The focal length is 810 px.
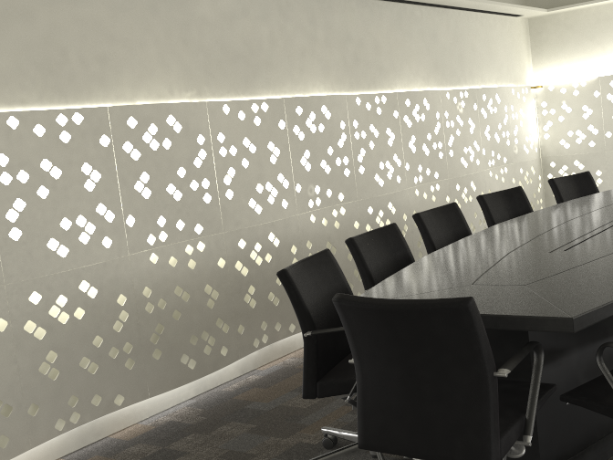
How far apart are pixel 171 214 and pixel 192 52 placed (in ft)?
2.70

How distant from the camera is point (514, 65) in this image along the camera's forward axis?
7033 mm

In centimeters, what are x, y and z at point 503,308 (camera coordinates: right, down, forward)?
(54, 22, 219)

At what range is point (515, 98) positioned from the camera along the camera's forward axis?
6.92 metres

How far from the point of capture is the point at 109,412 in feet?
11.6

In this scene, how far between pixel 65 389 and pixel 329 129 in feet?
7.16

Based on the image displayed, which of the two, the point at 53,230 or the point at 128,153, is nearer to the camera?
the point at 53,230

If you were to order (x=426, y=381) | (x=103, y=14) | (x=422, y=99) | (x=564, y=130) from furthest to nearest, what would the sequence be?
(x=564, y=130)
(x=422, y=99)
(x=103, y=14)
(x=426, y=381)

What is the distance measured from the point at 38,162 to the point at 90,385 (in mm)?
951

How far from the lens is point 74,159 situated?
134 inches

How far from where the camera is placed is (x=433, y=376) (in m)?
2.06

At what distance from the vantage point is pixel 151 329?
3.69 m

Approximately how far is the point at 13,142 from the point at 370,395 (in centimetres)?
181

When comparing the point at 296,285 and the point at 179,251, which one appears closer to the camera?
the point at 296,285

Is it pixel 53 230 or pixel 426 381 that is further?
pixel 53 230

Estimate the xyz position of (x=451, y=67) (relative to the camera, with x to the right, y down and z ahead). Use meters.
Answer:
(1.11, -1.24, 6.11)

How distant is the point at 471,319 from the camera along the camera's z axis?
76.4 inches

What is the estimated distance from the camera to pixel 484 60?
21.5ft

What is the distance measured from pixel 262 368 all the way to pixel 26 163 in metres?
1.70

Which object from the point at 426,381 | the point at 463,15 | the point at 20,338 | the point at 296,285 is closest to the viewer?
the point at 426,381

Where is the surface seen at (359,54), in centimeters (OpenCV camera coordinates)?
(34, -112, 514)

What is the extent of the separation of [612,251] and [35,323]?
86.8 inches

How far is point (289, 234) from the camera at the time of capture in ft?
14.6
